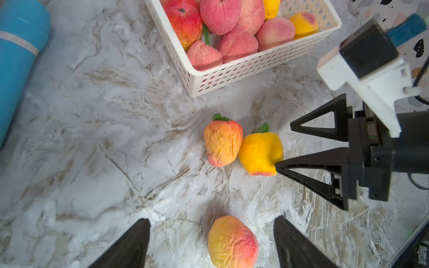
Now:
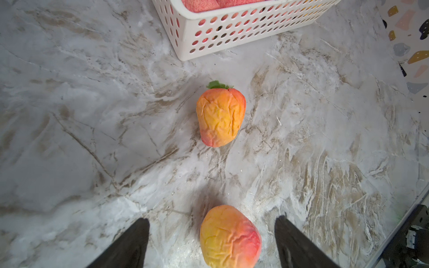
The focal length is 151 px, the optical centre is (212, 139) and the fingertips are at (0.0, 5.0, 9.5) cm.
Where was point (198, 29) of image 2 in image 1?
[203, 79]
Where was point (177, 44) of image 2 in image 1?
[188, 87]
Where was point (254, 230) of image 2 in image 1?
[251, 236]
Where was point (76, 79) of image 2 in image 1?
[115, 118]
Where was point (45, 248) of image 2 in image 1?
[91, 246]
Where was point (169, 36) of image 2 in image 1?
[182, 80]
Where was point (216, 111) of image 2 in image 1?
[218, 139]
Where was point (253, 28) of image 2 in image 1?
[248, 68]
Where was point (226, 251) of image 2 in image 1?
[228, 252]
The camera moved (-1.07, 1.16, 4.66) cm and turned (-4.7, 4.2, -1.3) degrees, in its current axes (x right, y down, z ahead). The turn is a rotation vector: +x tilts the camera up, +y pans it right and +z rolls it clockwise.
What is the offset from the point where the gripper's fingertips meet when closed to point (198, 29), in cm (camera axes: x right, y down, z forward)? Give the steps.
Same point in image 1: (203, 79)
Lens distortion: small
Corrected for the turn = (203, 79) rotated by (4.7, -4.2, 1.3) degrees = (193, 63)
Shift in y = 63 − 29 = 34 px
Pixels from centre = 63 − 139 = -76 px
Depth = (focal length × move down − pixels from centre × move ahead) ÷ shift = (151 × 1.16 − (-76) × 4.66) ÷ 34 = (175.16 − (-354.16)) ÷ 34 = 529.32 ÷ 34 = 15.6 cm
Right of the camera ≈ -1.5 cm
Down from the camera ≈ -10.6 cm
From the fingertips = (right, down, depth) − fingertips = (-1.5, -10.6, 15.6) − (0.0, 5.0, 9.5) = (-1.5, -15.6, 6.1) cm
Would the fingertips close on that exact spot? no
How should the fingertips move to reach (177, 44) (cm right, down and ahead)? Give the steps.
Same point in image 1: (188, 87)
Lens distortion: small
Corrected for the turn = (188, 87) rotated by (4.7, -4.2, 1.3) degrees = (177, 71)
Shift in y = 71 − 44 = 27 px
Pixels from centre = 71 − 139 = -68 px
Depth = (focal length × move down − pixels from centre × move ahead) ÷ shift = (151 × 1.16 − (-68) × 4.66) ÷ 27 = (175.16 − (-316.88)) ÷ 27 = 492.04 ÷ 27 = 18.2 cm
Right of the camera ≈ -4.2 cm
Down from the camera ≈ -10.7 cm
From the fingertips = (right, down, depth) − fingertips = (-4.2, -10.7, 18.2) − (0.0, 5.0, 9.5) = (-4.2, -15.7, 8.7) cm
Would the fingertips close on that exact spot? no
